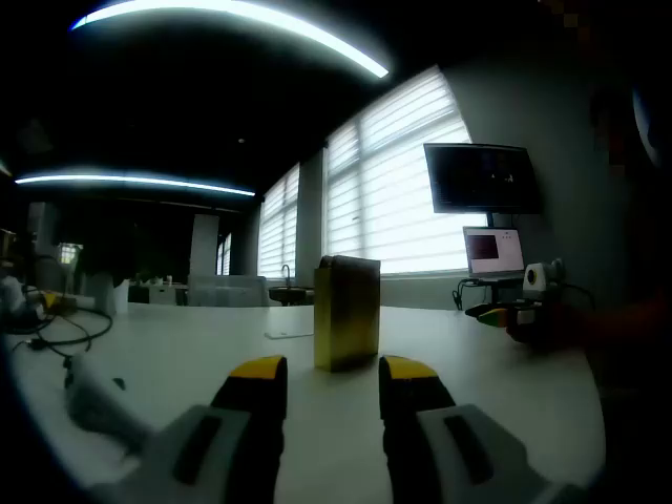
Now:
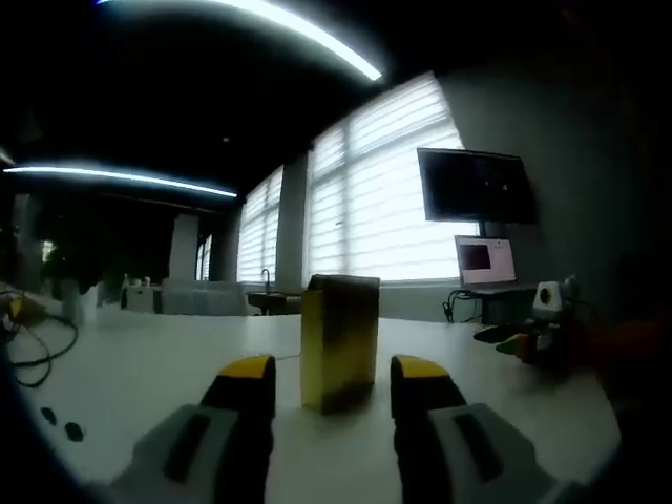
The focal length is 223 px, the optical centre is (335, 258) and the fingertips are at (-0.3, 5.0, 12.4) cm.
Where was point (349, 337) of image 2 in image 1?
[354, 309]
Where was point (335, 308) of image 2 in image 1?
[340, 284]
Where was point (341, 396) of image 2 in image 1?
[347, 362]
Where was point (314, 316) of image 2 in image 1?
[324, 292]
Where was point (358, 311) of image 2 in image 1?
[362, 289]
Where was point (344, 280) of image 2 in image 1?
[348, 261]
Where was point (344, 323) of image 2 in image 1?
[350, 299]
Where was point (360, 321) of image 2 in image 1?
[364, 298]
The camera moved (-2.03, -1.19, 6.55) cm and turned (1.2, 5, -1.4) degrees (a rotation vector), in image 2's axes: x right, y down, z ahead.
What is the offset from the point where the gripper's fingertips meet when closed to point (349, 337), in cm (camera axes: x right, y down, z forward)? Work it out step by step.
In image 1: (354, 309)
Lens distortion: too large to triangulate
Depth ≈ 26.4 cm
Right of the camera ≈ 1.7 cm
Down from the camera ≈ 9.9 cm
Offset = (right, down, depth) - fingertips = (1.7, 9.9, 26.4) - (-0.3, 5.0, 12.4) = (2.0, 4.9, 14.0) cm
If I closed now, would that point be between the fingertips? no
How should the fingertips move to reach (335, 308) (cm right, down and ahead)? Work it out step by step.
In image 1: (340, 284)
Lens distortion: small
Corrected for the turn = (340, 284) rotated by (-1.2, -5, 1.4) degrees = (320, 289)
Shift in y = 289 - 308 = -19 px
Pixels from centre = 289 - 258 = 31 px
Depth = (focal length × move down - pixels from centre × move ahead) / shift = (223 × (-1.19) - 31 × 6.55) / (-19) = (-265.37 - 203.05) / (-19) = -468.42 / (-19) = 24.7 cm
Right of the camera = (x - centre x) × depth / focal length = (335 - 335) × 24.7 / 223 = 0.0 cm
Down from the camera = (y - centre y) × depth / focal length = (308 - 258) × 24.7 / 223 = 5.5 cm
Offset = (right, down, depth) - fingertips = (0.0, 5.5, 24.7) - (-0.3, 5.0, 12.4) = (0.3, 0.5, 12.3) cm
If I closed now, would that point be between the fingertips? no
